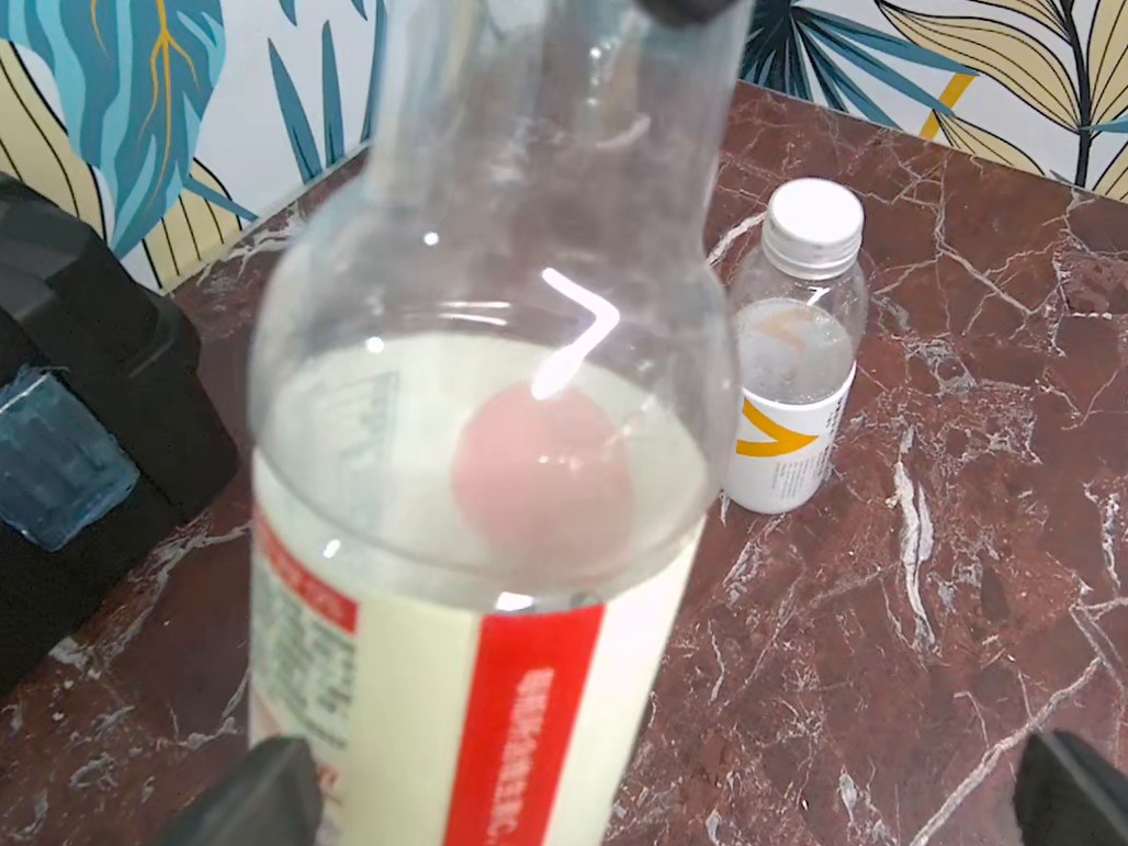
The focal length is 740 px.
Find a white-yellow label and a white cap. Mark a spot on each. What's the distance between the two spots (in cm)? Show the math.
White-yellow label: at (787, 433), depth ≈ 36.5 cm
White cap: at (815, 214), depth ≈ 30.6 cm
Offset in the image plane ≈ 9.2 cm
Depth offset = 36.5 - 30.6 = 5.9 cm
Straight-line distance = sqrt(offset in the image plane^2 + depth offset^2) = sqrt(9.2^2 + 5.9^2) = 10.9 cm
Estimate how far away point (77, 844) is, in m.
0.323
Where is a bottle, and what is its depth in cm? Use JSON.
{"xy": [801, 296], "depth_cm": 31.8}
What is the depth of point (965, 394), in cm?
48.9
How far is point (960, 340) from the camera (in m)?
0.519
